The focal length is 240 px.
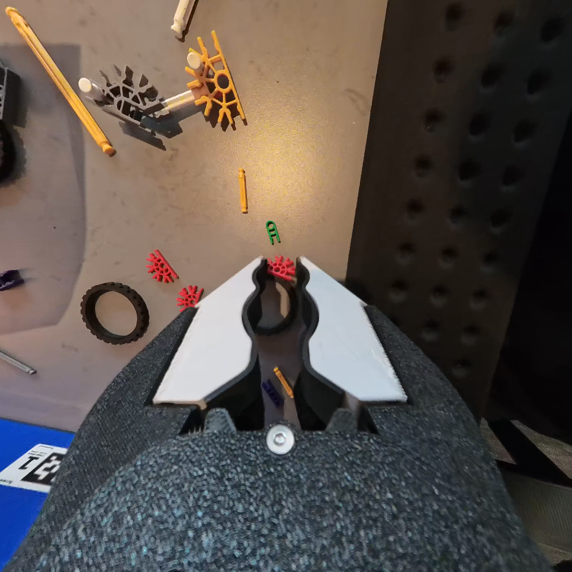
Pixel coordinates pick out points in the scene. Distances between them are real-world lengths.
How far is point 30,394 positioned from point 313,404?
9.56 inches

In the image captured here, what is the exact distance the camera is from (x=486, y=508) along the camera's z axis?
0.045 m

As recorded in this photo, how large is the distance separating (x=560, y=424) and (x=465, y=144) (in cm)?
21.1

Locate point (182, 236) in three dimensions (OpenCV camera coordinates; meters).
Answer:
(-0.069, -0.033, 0.160)

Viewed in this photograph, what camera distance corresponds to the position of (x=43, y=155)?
15.4cm

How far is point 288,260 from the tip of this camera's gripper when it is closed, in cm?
0.7

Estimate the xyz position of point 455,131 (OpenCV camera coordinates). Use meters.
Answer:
(0.086, -0.078, 0.121)

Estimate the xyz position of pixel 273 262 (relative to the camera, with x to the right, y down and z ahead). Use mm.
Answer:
(-8, -15, 158)

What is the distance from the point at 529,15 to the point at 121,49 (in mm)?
211

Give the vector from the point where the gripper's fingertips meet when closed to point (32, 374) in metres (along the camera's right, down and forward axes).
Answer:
(-0.194, 0.083, 0.032)

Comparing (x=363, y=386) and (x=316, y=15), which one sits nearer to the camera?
(x=363, y=386)

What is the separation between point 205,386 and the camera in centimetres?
6.6

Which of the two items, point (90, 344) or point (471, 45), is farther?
point (90, 344)

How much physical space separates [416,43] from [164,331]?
0.173m

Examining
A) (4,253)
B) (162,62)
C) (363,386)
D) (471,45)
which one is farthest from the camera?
(4,253)

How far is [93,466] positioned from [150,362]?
0.088 feet

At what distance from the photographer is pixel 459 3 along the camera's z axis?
0.111 meters

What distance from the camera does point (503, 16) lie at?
111mm

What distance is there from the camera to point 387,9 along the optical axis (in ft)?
0.420

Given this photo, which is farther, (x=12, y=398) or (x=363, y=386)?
(x=12, y=398)

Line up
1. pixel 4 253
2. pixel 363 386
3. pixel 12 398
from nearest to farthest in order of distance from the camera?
pixel 363 386
pixel 4 253
pixel 12 398

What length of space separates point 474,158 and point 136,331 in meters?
0.228

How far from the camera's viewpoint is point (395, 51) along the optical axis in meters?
0.121

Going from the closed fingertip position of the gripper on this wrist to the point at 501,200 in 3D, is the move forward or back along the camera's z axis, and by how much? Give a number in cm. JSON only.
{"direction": "back", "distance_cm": 2.5}

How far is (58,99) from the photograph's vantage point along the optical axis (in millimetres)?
147

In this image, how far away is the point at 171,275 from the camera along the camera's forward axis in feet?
0.544

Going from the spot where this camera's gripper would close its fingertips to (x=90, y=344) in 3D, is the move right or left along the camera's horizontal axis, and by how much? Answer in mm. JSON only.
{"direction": "left", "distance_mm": 146}
